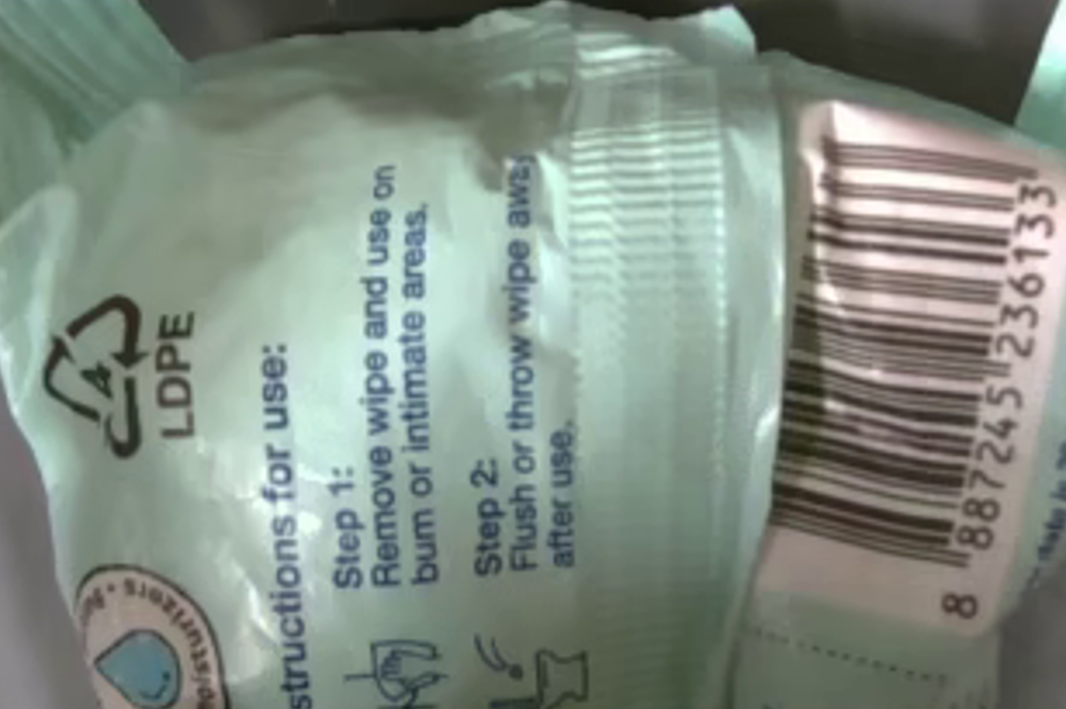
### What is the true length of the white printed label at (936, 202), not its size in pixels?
2.8 centimeters.

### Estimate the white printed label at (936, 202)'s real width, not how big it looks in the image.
1.4 centimeters.

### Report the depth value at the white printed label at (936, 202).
6.2 centimeters.

